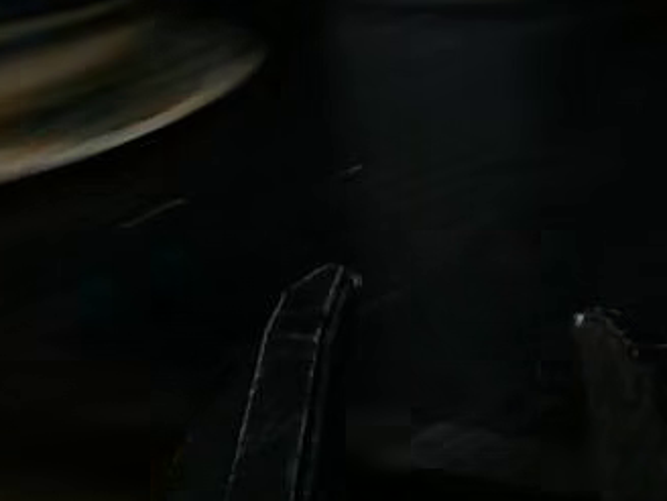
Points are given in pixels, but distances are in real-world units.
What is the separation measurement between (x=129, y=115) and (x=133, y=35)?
3.6cm

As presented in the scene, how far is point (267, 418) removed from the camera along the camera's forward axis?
77mm

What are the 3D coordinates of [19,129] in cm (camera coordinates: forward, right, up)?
(34.8, -12.7, 5.0)

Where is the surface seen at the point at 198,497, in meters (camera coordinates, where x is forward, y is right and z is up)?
(0.072, -0.011, -0.020)

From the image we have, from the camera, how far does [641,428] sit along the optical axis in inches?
3.23

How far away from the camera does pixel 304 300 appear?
0.312 ft

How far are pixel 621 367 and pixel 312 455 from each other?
0.038 m

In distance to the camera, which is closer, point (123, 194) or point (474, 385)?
point (474, 385)

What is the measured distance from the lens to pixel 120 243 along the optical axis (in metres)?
0.279

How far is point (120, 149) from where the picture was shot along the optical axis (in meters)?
0.332

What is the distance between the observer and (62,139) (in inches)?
13.39

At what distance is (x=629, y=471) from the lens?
84mm

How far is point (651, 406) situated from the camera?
0.080 meters

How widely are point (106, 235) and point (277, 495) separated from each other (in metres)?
0.226

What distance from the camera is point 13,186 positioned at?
0.320 meters

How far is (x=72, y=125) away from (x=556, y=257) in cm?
21.2

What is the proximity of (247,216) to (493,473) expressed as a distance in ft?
0.417

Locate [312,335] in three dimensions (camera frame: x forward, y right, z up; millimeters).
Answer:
(88, -2, -8)

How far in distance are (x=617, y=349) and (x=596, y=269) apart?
133 mm
